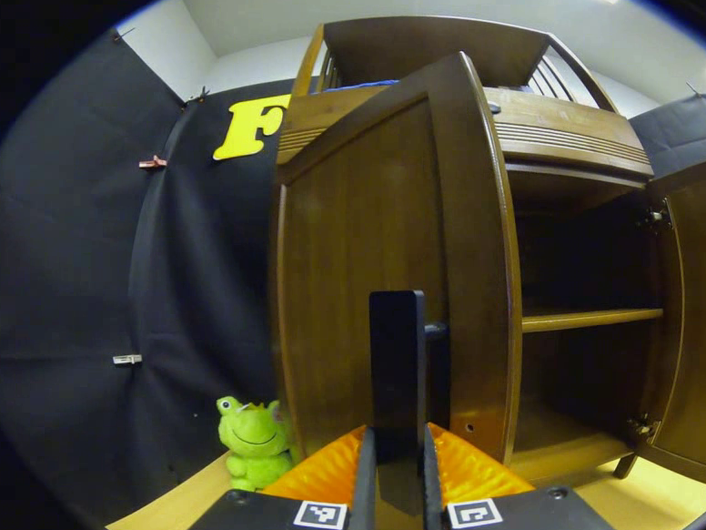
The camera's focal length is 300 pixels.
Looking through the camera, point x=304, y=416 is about three hundred two millimetres away.
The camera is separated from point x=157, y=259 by eight hundred eighteen millimetres.
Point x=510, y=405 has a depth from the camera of one hundred eleven millimetres.
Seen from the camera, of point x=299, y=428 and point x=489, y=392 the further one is point x=299, y=428.
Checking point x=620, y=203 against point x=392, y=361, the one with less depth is point x=392, y=361.
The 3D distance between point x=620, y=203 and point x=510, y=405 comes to five hundred eleven millimetres.
